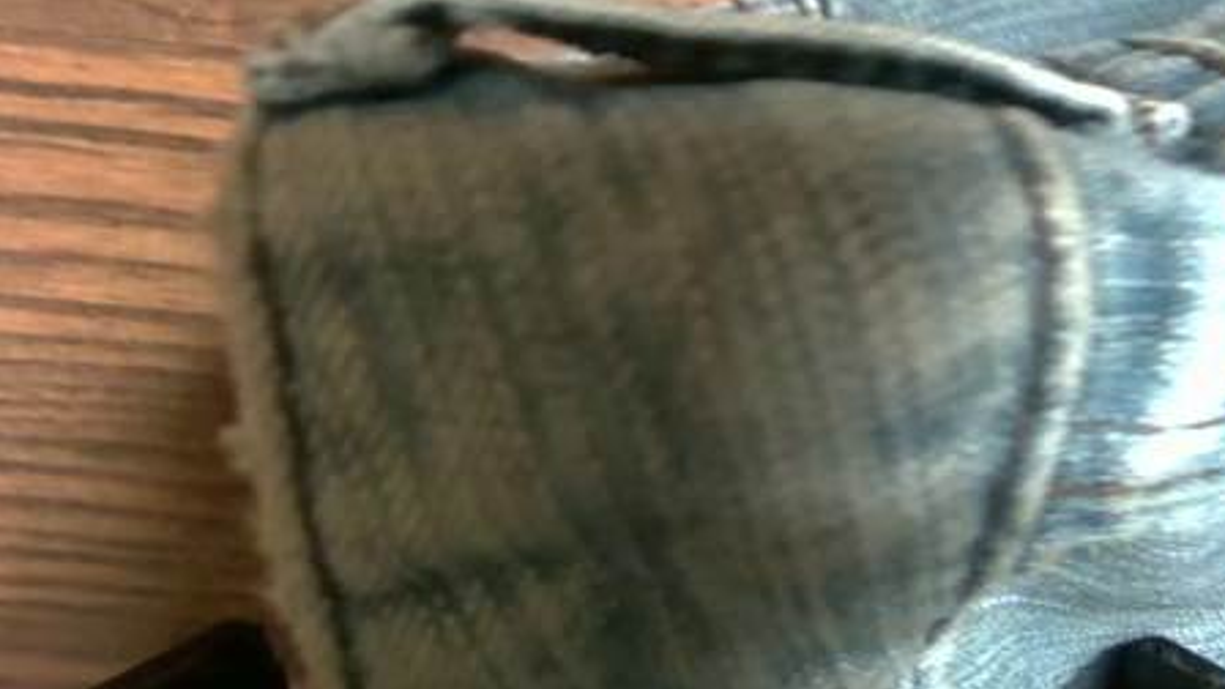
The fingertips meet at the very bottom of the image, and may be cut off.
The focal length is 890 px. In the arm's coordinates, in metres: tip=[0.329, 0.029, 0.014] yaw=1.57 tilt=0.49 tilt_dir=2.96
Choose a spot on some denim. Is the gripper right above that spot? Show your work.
Denim: pixel (824, 515)
Going straight down, the gripper lands at: (672, 613)
Offset right in the image ≈ 0.012 m
Offset up in the image ≈ 0.018 m
Image right, in the arm's axes = (cos(yaw), sin(yaw)) = (cos(1.57), sin(1.57)) = (0.001, 1.000)
Image up, in the arm's axes = (-sin(yaw), cos(yaw)) = (-1.000, 0.001)
Move = offset right × image right + offset up × image up = 0.012 × (0.001, 1.000) + 0.018 × (-1.000, 0.001) = (-0.018, 0.012) m
Target = tip + move = (0.329, 0.029) + (-0.018, 0.012) = (0.311, 0.041) m
Length of the move = √((-0.018)² + 0.012²) = 0.022 m
Lined up (within 0.02 m)? 0.022 ≥ 0.02, so no
